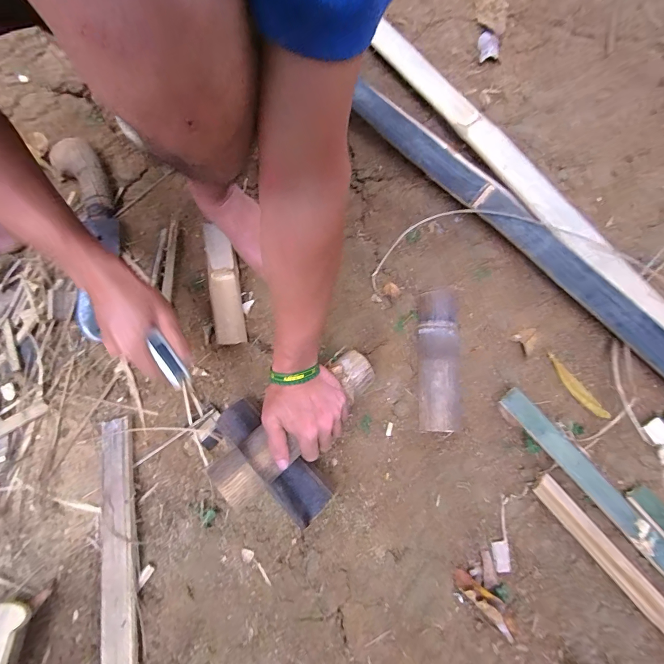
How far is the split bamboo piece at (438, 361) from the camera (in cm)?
51.2
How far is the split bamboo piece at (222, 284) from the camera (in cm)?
56.3
